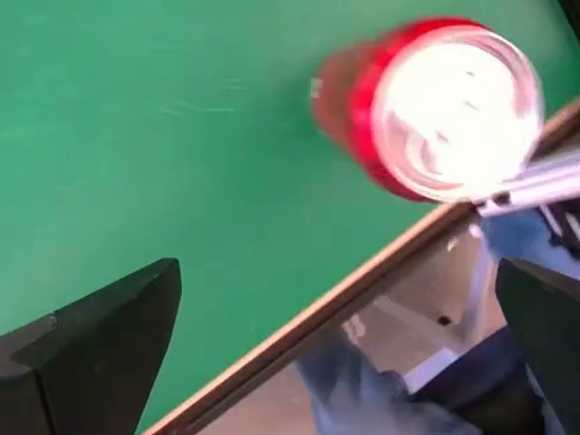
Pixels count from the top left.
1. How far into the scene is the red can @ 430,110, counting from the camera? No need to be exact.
Around 13 cm
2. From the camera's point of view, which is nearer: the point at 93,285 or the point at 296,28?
The point at 296,28
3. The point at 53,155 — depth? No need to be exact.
Around 25 cm
